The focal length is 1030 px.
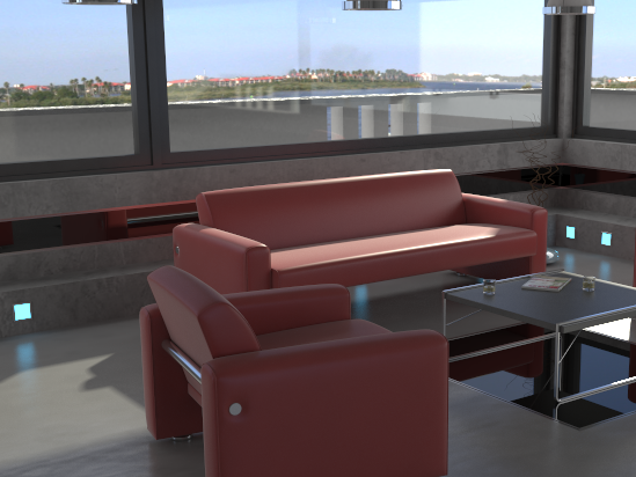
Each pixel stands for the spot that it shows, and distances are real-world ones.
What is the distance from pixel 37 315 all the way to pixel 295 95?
2.75m

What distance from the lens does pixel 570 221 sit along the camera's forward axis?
371 inches

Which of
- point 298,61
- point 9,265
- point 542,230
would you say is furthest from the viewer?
point 298,61

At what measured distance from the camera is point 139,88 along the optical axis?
7.57 meters

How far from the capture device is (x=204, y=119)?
795 centimetres

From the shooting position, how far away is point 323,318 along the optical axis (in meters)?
5.11

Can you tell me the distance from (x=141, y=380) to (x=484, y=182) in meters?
4.54

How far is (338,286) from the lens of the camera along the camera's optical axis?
518 centimetres

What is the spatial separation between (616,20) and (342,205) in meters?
3.67

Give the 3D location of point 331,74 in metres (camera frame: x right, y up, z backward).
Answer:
(0.12, 1.35, -8.52)

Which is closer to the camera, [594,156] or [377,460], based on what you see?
[377,460]

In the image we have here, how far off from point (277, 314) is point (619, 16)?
5839 millimetres

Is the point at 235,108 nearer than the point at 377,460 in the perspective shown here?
No

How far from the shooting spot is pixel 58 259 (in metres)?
7.33

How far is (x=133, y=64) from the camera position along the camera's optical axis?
7.54 metres

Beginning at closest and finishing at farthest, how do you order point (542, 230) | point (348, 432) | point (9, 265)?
point (348, 432), point (9, 265), point (542, 230)

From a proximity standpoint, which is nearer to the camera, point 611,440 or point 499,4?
point 611,440

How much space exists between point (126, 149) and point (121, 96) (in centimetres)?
39

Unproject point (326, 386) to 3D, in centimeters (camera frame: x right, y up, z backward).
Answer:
(3, -58, -405)

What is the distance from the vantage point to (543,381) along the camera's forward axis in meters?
5.70

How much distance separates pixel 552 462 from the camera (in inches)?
180

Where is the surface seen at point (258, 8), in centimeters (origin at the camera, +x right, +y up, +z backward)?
(-45, 178, -807)

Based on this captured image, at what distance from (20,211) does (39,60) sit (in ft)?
3.42
